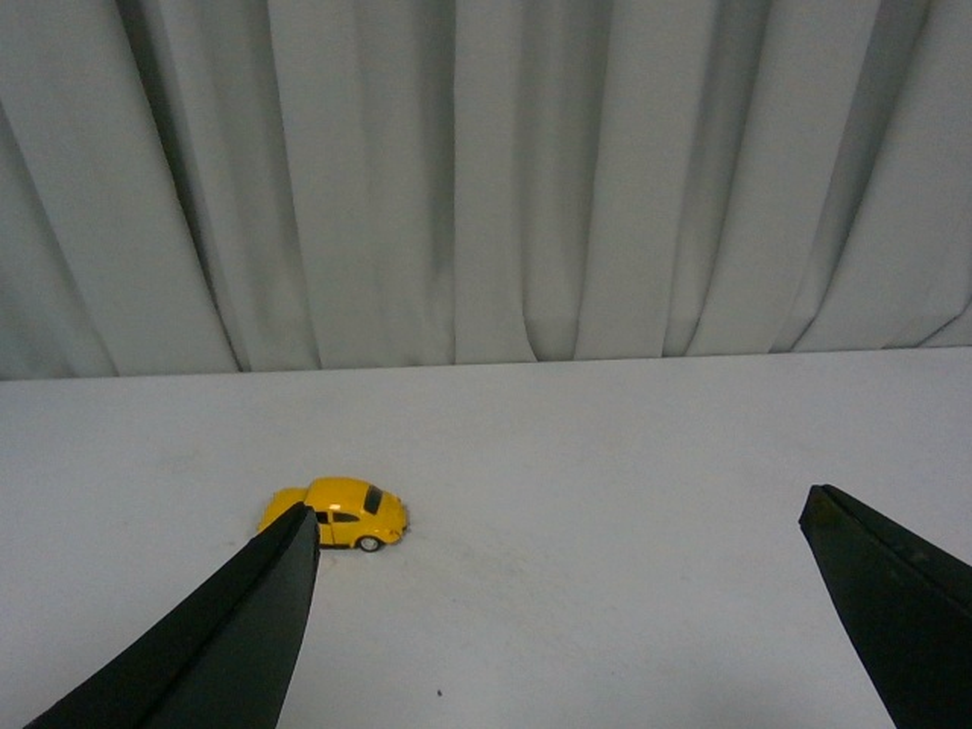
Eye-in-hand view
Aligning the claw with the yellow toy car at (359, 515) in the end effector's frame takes 0.091 m to the left and 0.205 m down.
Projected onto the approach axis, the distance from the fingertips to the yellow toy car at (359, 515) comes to 0.214 m.
